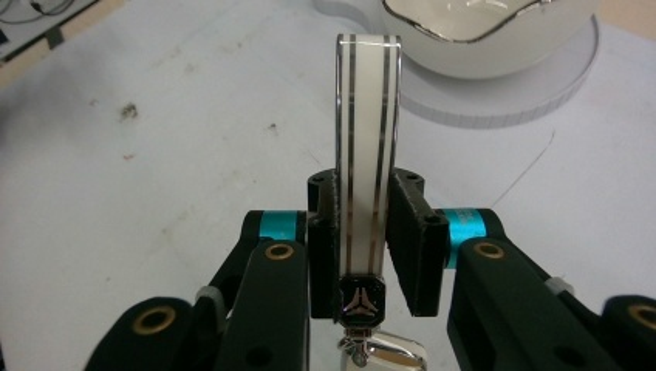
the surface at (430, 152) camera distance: 244 mm
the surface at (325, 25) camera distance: 326 mm
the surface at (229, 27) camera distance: 355 mm
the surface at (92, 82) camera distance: 362 mm
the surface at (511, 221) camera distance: 212 mm
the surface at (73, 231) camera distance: 278 mm
